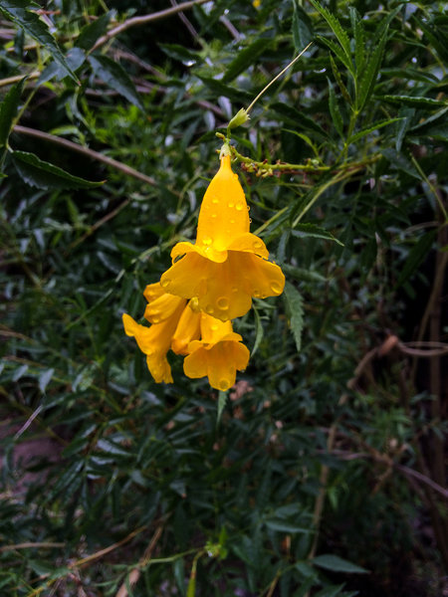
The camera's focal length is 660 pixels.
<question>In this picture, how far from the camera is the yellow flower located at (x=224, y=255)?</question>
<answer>About 18.8 centimetres.</answer>
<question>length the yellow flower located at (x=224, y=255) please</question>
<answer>Around 4.8 centimetres, longest side.</answer>
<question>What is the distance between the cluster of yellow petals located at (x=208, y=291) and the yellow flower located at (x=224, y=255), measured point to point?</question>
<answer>I'd say 1.2 centimetres.</answer>
